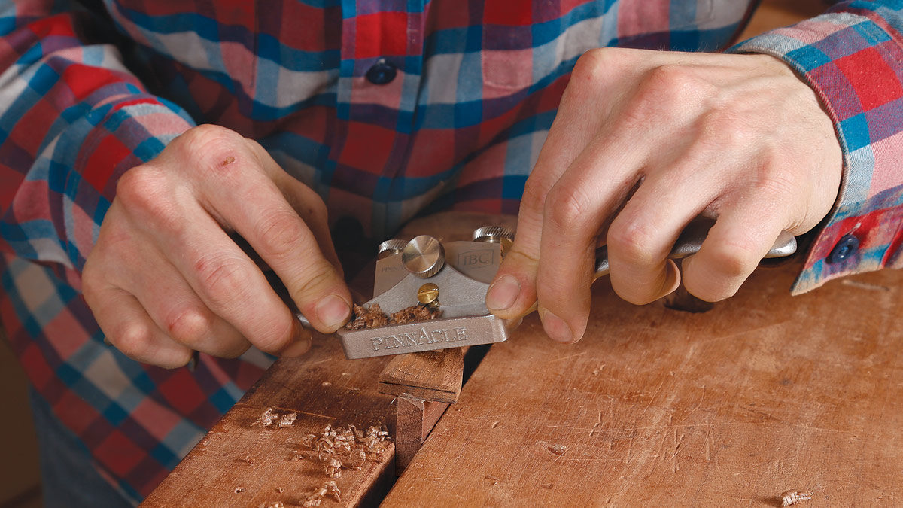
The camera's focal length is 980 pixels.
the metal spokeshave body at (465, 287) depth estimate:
13.7 inches.
